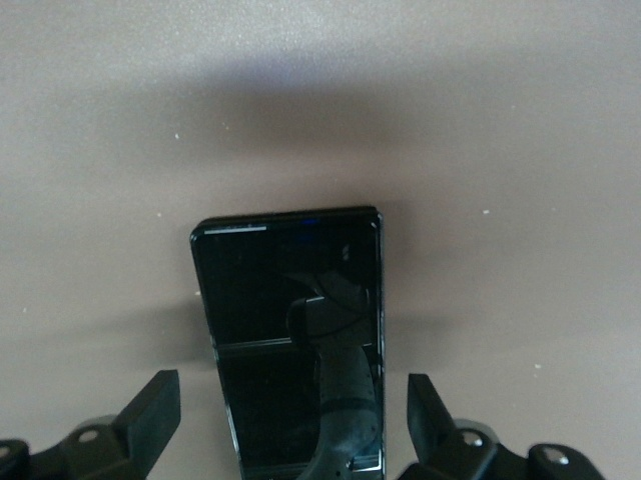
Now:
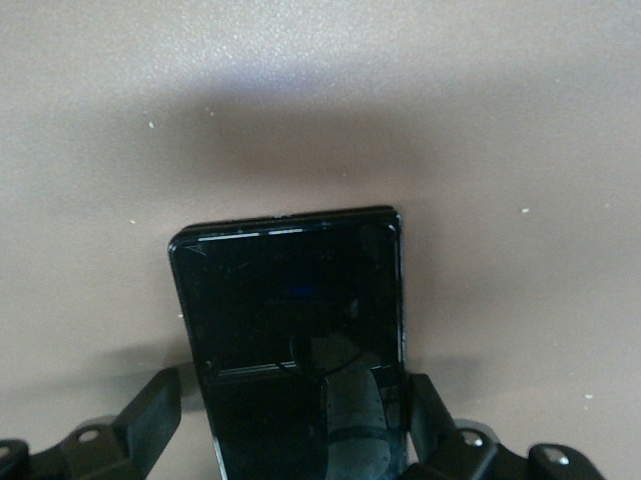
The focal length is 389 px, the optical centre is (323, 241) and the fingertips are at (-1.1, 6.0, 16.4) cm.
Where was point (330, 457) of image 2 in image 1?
[322, 424]
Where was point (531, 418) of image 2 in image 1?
[489, 384]
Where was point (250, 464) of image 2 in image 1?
[254, 417]
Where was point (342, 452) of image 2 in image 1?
[333, 422]
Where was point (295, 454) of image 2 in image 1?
[292, 410]
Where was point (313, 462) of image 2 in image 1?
[307, 416]
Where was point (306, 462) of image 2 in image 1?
[301, 416]
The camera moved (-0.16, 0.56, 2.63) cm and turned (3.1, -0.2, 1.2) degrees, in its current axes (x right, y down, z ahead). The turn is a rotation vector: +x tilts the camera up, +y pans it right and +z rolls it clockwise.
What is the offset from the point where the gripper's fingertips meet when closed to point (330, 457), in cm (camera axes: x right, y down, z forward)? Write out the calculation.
Match in image 1: (322, 424)
Lens distortion: small
Corrected for the turn = (322, 424) rotated by (-3.1, 0.2, -1.2) degrees = (328, 450)
Disparity in y = 450 − 457 = -7 px, too small to triangulate
Depth by eye ≈ 14.5 cm
Right of the camera = (x − centre x) × depth ÷ focal length = (330 − 323) × 14.5 ÷ 389 = 0.3 cm
Down from the camera = (y − centre y) × depth ÷ focal length = (457 − 241) × 14.5 ÷ 389 = 8.1 cm
Offset = (right, down, depth) − fingertips = (0.3, 8.1, 14.5) − (-1.1, 6.0, 16.4) = (1.4, 2.1, -1.9) cm
Would closing now pinch that exact spot? no
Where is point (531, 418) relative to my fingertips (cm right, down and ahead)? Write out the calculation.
Match in image 1: (489, 384)
Lens distortion: small
Corrected for the turn = (489, 384) rotated by (-3.1, 0.2, -1.2) degrees = (497, 405)
Disparity in x = 497 − 531 = -34 px
Pixels from centre = 497 − 323 = 174 px
Depth = (focal length × move right − pixels from centre × move ahead) ÷ disparity = (389 × (-0.16) − 174 × 2.63) ÷ (-34) = (-62.24 − 457.62) ÷ (-34) = -519.86 ÷ (-34) = 15.3 cm
Right of the camera ≈ 8.3 cm
Down from the camera ≈ 7.1 cm
Offset = (right, down, depth) − fingertips = (8.3, 7.1, 15.3) − (-1.1, 6.0, 16.4) = (9.4, 1.1, -1.1) cm
Would closing now pinch that exact spot? no
